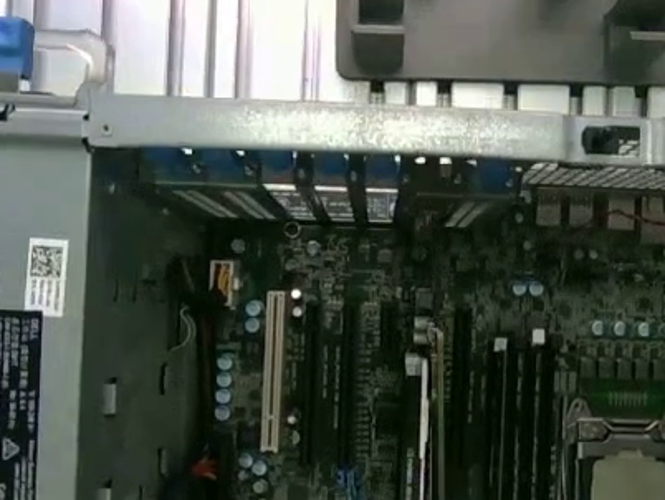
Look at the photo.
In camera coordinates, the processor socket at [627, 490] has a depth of thirty-four centimetres.
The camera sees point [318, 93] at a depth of forty centimetres.
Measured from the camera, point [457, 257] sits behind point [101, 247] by thirteen centimetres.
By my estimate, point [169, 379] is thirty-two centimetres from the camera.
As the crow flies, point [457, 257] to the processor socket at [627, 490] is sixteen centimetres.
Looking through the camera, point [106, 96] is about twenty-two centimetres away.
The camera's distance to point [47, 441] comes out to twenty-two centimetres.
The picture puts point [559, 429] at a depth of thirty-five centimetres.
